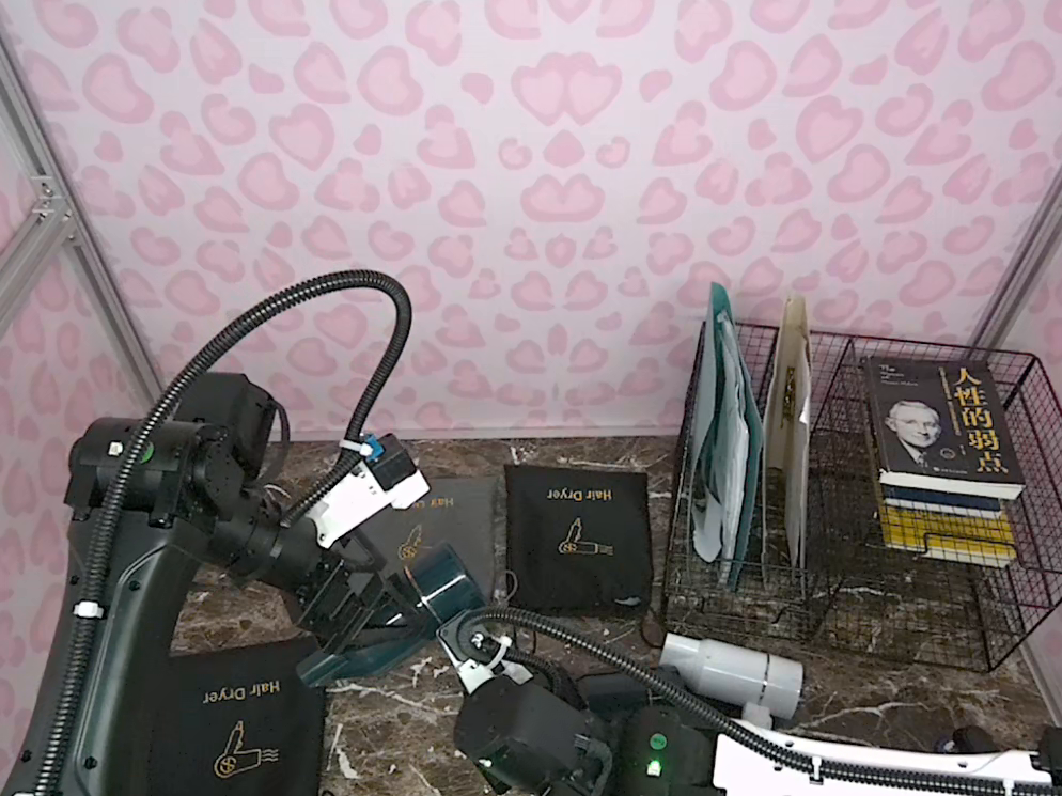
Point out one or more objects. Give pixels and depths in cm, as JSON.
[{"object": "black portrait book", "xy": [941, 425], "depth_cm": 93.4}, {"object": "yellow striped book", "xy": [904, 511], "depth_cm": 98.9}, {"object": "black wire basket", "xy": [959, 468], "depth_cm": 88.3}, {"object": "black pouch at back", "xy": [567, 528], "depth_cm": 111.9}]
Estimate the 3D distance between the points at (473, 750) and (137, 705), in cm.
20.1
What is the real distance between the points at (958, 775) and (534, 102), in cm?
79.4
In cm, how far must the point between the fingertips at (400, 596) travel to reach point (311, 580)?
10.3
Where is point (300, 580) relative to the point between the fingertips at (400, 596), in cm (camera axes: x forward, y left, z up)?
-8.7, 6.0, 2.2
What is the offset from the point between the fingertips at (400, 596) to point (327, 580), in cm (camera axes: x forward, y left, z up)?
-10.2, 3.7, 2.3
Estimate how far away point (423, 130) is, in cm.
92.9
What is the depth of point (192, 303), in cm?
109.5
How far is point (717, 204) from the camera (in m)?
0.994
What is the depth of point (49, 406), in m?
0.972
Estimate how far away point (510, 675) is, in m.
0.601
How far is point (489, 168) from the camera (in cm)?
95.9
